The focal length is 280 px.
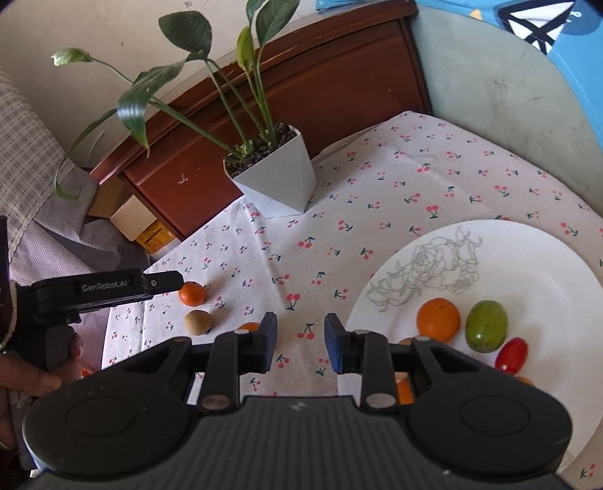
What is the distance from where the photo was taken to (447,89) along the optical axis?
316 millimetres

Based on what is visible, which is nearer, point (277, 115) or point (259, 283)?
point (259, 283)

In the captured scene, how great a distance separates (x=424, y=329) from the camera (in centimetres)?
15.8

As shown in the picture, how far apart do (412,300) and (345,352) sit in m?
0.118

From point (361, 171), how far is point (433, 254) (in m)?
0.166

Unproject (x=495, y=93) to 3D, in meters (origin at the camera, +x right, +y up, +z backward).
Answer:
(0.237, 0.191, -0.232)

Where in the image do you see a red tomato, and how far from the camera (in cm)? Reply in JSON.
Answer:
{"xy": [511, 354], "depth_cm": 12.2}

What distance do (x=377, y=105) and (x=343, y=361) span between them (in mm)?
376

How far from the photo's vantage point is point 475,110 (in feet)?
0.946

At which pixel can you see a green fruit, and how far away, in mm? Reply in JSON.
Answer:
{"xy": [486, 326], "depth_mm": 134}

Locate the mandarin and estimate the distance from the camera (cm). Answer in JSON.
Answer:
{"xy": [192, 293], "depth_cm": 28.9}

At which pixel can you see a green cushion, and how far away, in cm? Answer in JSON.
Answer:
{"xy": [509, 94], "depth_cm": 21.1}

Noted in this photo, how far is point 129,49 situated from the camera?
0.467m

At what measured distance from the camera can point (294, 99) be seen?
12.69 inches

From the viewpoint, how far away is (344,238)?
270mm

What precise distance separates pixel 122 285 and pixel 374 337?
168 millimetres

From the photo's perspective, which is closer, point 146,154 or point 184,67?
point 146,154

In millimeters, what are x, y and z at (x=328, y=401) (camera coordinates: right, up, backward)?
(7, -33, -57)

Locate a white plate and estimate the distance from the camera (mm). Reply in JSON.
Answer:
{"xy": [535, 264], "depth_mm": 152}

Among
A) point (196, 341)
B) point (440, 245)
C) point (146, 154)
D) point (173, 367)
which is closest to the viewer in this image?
point (173, 367)

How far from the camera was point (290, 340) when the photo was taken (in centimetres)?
22.5

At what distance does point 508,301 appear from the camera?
0.507 ft
